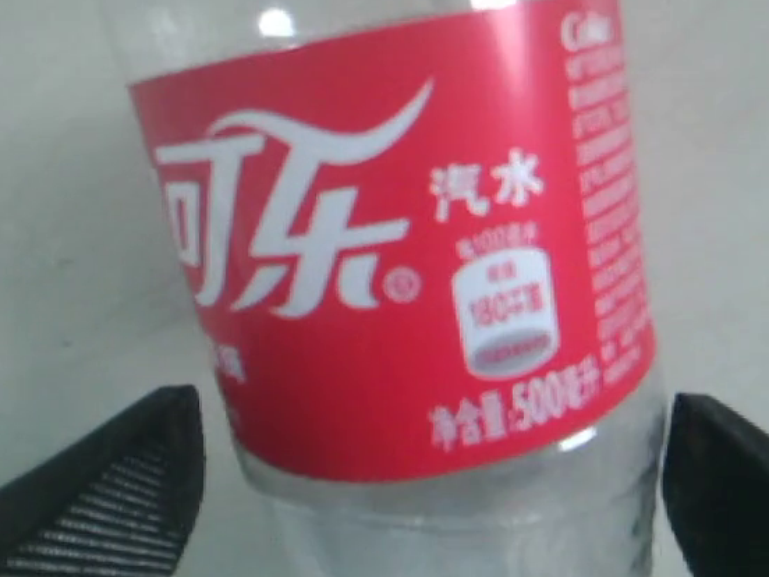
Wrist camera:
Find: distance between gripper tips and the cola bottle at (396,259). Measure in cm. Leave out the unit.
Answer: 6.0
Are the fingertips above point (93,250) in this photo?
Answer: no
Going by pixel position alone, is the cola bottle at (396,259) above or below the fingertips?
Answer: above
